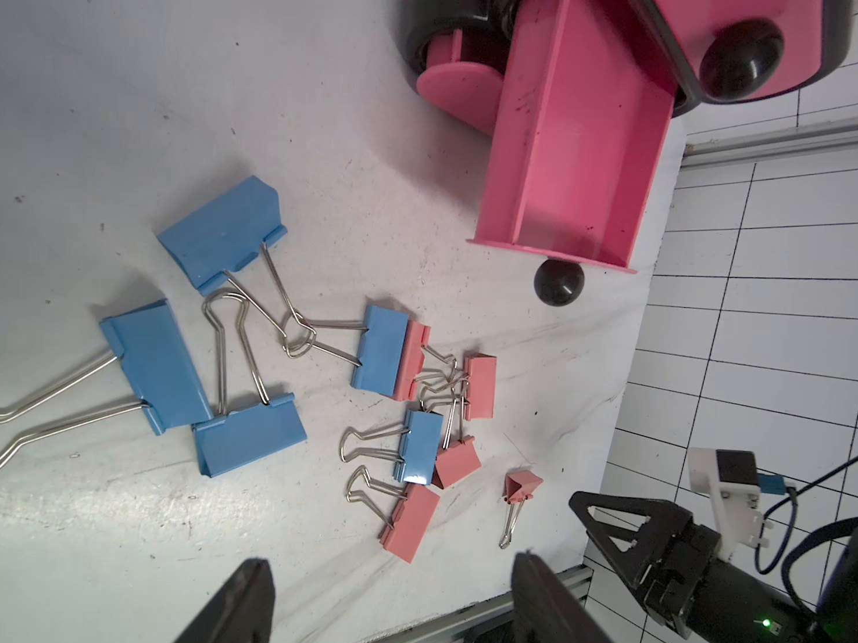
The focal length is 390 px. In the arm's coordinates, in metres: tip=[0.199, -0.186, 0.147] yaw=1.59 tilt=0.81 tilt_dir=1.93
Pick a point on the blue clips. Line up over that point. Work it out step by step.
Blue clips: pixel (161, 366)
Where the gripper would land: (198, 426)
Offset right in the picture ~ -0.010 m
Offset up in the picture ~ 0.027 m
Picture right, in the arm's axes = (cos(yaw), sin(yaw)) = (cos(1.59), sin(1.59)) = (-0.019, 1.000)
Picture up, in the arm's axes = (-sin(yaw), cos(yaw)) = (-1.000, -0.019)
Move = offset right * picture right + offset up * picture up = -0.010 * (-0.019, 1.000) + 0.027 * (-1.000, -0.019) = (-0.027, -0.011) m
Target = tip + move = (0.199, -0.186) + (-0.027, -0.011) = (0.172, -0.197) m
Distance to move = sqrt((-0.027)**2 + (-0.011)**2) = 0.029 m
Lined up to begin with (within 0.02 m)? 0.029 >= 0.02, so no
